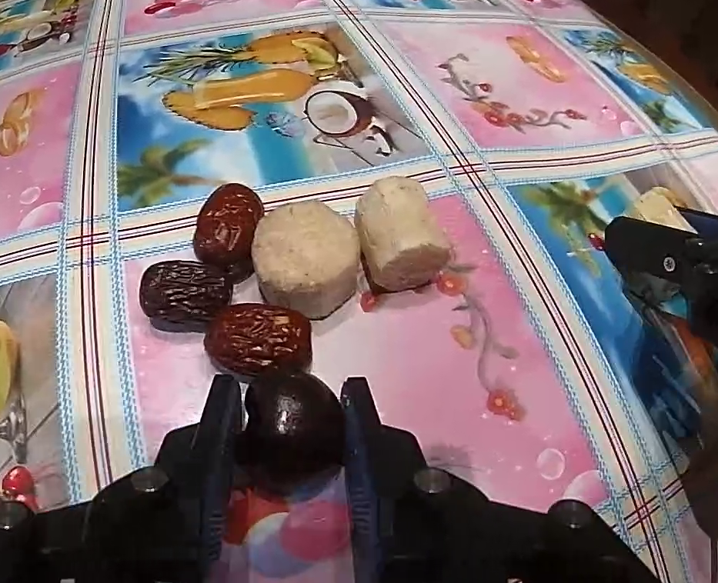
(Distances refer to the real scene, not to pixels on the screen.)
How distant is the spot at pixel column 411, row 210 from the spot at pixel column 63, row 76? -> Approximately 20.0 cm.
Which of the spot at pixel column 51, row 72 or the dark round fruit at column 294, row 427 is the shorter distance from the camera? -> That would be the dark round fruit at column 294, row 427.
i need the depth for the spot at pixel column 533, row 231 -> I'd estimate 17.7 cm.
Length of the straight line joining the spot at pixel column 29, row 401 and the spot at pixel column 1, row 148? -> Best guess: 13.0 cm.
